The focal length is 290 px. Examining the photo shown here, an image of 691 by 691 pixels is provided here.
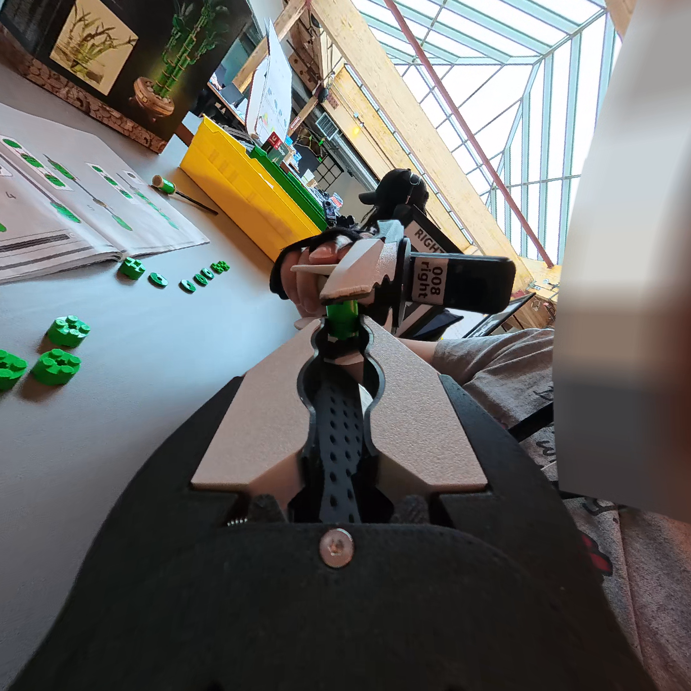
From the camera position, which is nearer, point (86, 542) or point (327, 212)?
point (86, 542)

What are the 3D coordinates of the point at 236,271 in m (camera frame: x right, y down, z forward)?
(-0.161, -0.109, 0.428)

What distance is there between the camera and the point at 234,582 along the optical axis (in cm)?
4.6

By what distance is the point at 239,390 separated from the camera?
0.090 meters

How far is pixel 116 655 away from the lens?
1.56 inches

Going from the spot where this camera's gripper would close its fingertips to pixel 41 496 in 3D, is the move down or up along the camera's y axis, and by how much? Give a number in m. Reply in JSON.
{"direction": "down", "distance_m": 0.076}

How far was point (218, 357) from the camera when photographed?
10.40 inches

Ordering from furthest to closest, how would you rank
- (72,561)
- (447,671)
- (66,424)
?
1. (66,424)
2. (72,561)
3. (447,671)

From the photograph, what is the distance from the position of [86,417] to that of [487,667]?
0.189 m

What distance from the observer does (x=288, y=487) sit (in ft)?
0.234

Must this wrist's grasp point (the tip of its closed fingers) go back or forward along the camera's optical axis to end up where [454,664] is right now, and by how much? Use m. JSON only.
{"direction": "back", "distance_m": 0.114}

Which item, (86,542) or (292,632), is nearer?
(292,632)

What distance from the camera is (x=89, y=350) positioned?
0.175m

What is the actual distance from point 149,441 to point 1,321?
95 mm

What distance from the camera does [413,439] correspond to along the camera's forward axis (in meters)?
0.073

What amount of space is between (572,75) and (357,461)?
7677 millimetres

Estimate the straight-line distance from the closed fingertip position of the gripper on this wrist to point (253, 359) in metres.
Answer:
0.184

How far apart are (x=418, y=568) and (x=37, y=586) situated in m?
0.141

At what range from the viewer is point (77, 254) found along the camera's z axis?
7.97 inches

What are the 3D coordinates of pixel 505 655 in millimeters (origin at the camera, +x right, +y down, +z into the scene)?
(22, 42, 39)

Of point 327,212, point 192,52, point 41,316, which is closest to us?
point 41,316

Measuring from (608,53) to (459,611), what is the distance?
293.73 inches

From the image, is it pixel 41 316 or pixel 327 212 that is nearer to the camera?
pixel 41 316

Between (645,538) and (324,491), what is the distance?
0.768 feet

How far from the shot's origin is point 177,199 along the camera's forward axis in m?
0.440

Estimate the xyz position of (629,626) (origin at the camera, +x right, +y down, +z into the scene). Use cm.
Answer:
(17.5, 17.3, 17.9)

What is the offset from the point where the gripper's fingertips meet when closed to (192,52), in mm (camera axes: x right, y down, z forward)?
(-224, -415, 272)
